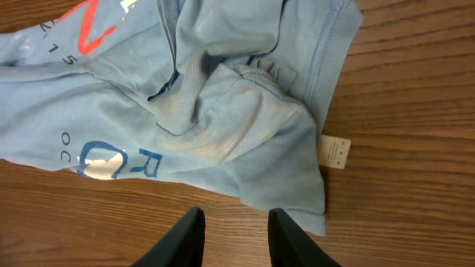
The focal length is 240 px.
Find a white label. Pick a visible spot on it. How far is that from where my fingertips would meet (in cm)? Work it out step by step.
Where the fingertips would meet: at (234, 220), depth ≈ 9.5 cm
White label: at (334, 148), depth ≈ 19.9 cm
Ahead = object depth − fingertip depth = 19.9 − 9.5 = 10.4 cm
Right of the fingertips ≈ 8.2 cm
Down from the fingertips ≈ -2.1 cm
Straight-line distance = √(ahead² + right² + down²) = √(10.4² + 8.2² + (-2.1)²) = 13.4 cm
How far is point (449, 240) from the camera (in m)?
0.192
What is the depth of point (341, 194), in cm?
20.7
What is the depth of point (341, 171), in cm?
20.2
